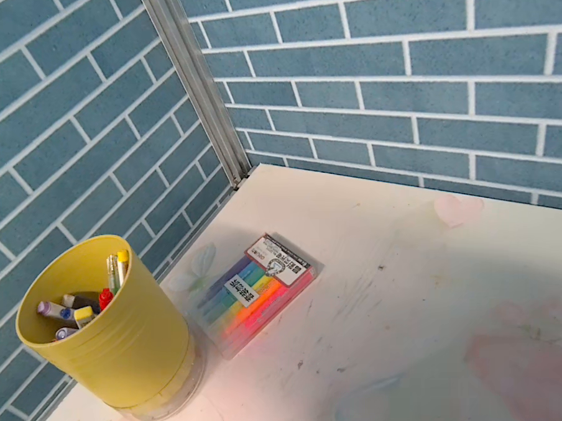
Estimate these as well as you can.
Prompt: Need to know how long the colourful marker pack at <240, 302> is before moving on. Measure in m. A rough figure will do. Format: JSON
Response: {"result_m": 0.14}

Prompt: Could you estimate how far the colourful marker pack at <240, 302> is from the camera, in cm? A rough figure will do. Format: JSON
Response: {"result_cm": 50}

